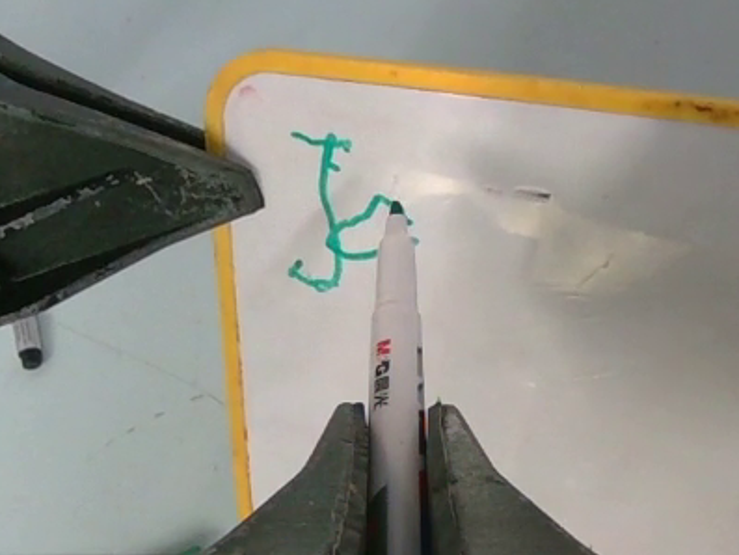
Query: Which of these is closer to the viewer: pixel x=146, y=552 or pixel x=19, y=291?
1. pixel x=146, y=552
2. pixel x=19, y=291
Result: 2. pixel x=19, y=291
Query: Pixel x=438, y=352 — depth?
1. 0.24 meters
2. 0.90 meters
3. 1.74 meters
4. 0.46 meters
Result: 1. 0.24 meters
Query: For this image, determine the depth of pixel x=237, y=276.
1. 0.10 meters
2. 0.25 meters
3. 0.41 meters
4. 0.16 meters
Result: 2. 0.25 meters
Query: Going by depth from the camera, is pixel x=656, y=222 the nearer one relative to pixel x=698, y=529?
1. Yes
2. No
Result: 1. Yes
